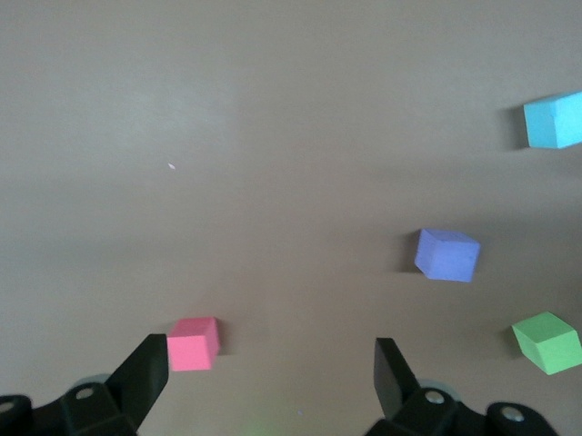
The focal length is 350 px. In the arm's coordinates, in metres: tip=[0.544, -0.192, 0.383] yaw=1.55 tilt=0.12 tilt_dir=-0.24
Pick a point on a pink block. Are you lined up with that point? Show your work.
Pink block: at (193, 340)
Spot straight below the gripper: (293, 212)
Error right in the picture ≈ -0.154 m
Error up in the picture ≈ -0.188 m
Picture right, in the arm's axes = (cos(yaw), sin(yaw)) = (cos(1.55), sin(1.55)) = (0.021, 1.000)
Picture up, in the arm's axes = (-sin(yaw), cos(yaw)) = (-1.000, 0.021)
Move = error right × picture right + error up × picture up = -0.154 × (0.021, 1.000) + (-0.188) × (-1.000, 0.021) = (0.185, -0.158) m
Target = tip + move = (0.544, -0.192) + (0.185, -0.158) = (0.729, -0.350) m
Length of the move = √(0.185² + (-0.158)²) = 0.243 m
Lined up (within 0.02 m)? 0.243 ≥ 0.02, so no
